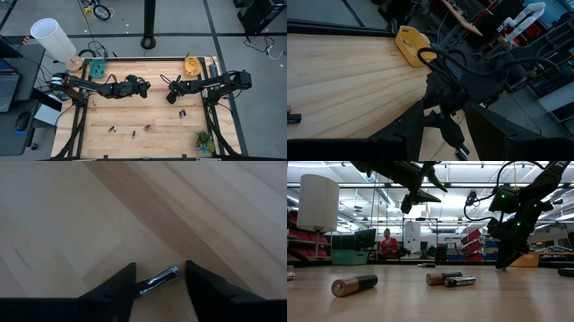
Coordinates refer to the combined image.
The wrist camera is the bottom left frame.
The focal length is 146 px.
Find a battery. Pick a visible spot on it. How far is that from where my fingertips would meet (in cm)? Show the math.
Where the fingertips would meet: at (158, 267), depth ≈ 10.9 cm
Battery: at (159, 279), depth ≈ 9.9 cm
Ahead = object depth - fingertip depth = 9.9 - 10.9 = -1.0 cm
Right of the fingertips ≈ 0.0 cm
Down from the fingertips ≈ 0.7 cm
Total distance = sqrt(ahead^2 + right^2 + down^2) = sqrt((-1.0)^2 + 0.0^2 + 0.7^2) = 1.2 cm
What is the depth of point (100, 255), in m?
0.110
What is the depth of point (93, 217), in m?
0.114
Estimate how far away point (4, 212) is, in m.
0.125
